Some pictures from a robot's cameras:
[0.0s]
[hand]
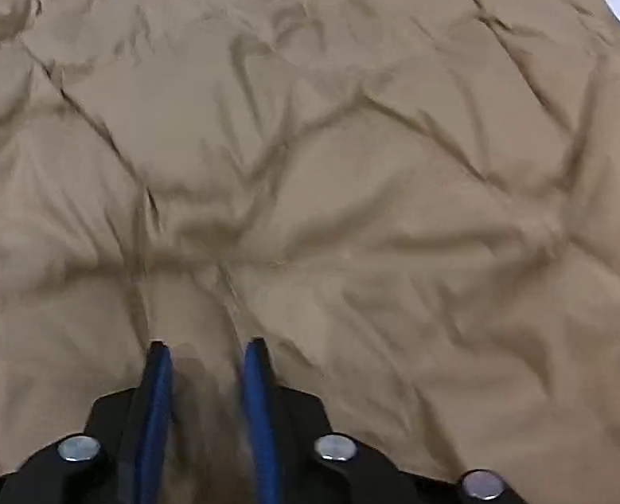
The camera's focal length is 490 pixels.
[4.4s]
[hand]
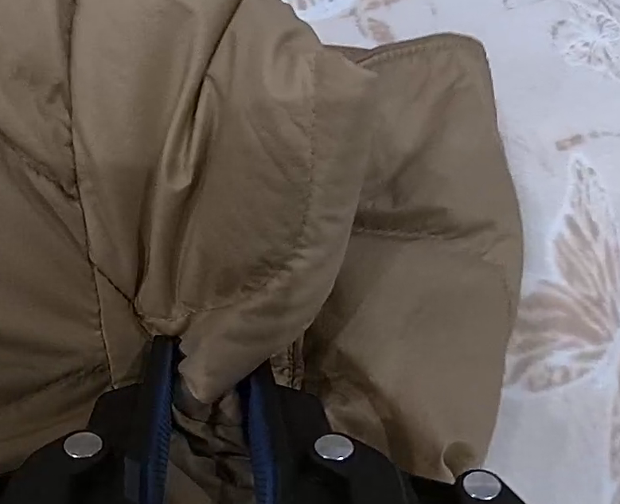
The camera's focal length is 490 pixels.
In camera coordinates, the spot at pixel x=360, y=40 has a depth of 200 mm.
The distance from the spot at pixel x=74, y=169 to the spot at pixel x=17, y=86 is 22 mm.
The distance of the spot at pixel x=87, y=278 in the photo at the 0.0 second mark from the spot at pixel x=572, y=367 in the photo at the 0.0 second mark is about 154 mm.
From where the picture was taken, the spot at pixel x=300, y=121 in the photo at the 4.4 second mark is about 82 mm away.
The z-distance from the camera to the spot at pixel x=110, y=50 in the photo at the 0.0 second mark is 195 mm.
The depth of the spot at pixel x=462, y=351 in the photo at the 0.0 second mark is 139 mm.
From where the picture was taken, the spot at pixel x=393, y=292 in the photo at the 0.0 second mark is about 147 mm away.
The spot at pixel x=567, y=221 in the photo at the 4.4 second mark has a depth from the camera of 175 mm.
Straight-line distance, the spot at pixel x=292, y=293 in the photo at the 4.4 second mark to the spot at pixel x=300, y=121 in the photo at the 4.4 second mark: 32 mm.
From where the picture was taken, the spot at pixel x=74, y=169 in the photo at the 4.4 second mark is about 93 mm away.
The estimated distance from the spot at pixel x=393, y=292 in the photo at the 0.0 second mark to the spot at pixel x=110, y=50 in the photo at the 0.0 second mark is 161 mm.
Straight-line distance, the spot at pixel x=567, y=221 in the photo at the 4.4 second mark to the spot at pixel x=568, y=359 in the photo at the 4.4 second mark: 53 mm.
